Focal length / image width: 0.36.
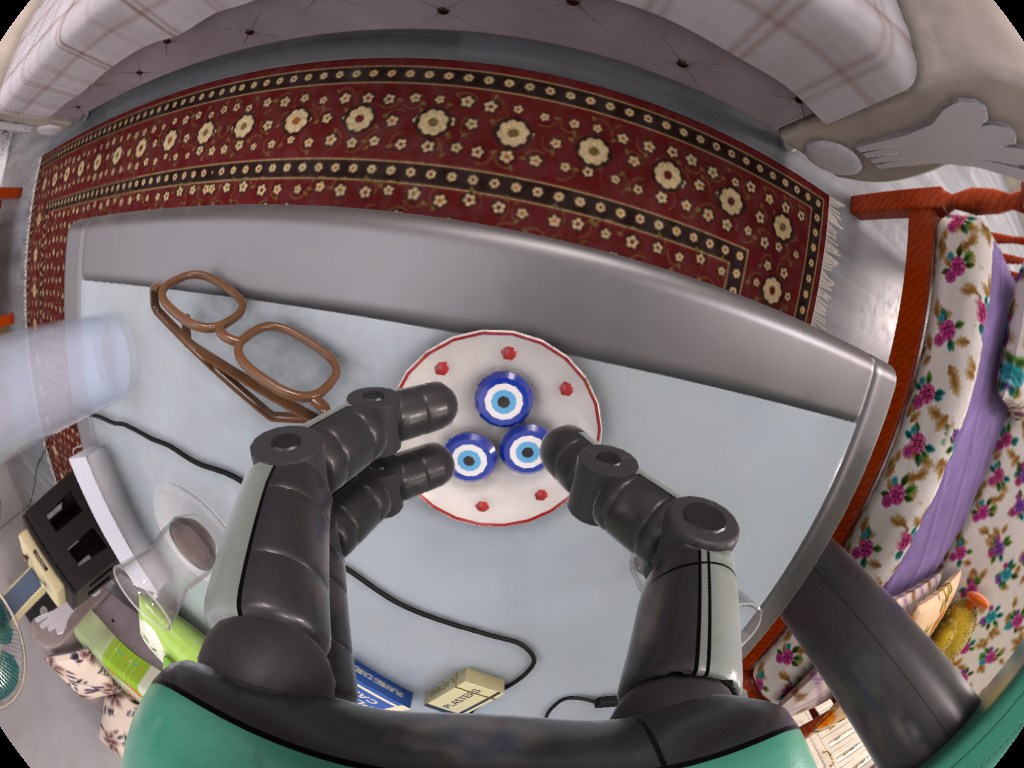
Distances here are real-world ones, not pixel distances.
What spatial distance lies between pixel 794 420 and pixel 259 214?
34.3cm

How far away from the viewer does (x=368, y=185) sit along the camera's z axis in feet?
1.981

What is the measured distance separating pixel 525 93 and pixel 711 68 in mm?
349

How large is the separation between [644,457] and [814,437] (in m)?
0.137

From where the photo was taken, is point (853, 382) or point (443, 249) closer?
point (443, 249)

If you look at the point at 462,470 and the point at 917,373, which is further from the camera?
the point at 917,373

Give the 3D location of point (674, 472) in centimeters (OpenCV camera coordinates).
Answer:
(9.5, 5.2, 19.8)

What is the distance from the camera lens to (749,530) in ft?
0.705

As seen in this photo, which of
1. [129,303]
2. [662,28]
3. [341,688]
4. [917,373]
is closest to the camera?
[341,688]

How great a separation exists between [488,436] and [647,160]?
0.679 m

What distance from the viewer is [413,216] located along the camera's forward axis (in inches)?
6.47

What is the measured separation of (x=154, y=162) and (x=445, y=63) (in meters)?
0.827

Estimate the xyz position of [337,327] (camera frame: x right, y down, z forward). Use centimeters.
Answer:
(-8.8, -2.8, 17.2)

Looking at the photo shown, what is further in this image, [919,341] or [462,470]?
[919,341]

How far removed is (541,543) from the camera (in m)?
0.209

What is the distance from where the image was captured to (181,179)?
55.6 centimetres

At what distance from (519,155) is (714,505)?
688mm

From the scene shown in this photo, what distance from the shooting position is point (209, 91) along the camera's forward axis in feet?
1.621

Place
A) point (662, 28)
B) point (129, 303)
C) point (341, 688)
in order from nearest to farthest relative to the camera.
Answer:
point (341, 688) < point (129, 303) < point (662, 28)

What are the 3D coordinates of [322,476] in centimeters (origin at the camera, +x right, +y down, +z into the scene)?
(-4.0, 1.9, 6.9)

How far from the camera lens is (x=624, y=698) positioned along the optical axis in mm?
43

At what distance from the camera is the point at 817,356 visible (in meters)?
0.181

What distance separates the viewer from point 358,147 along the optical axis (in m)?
0.580
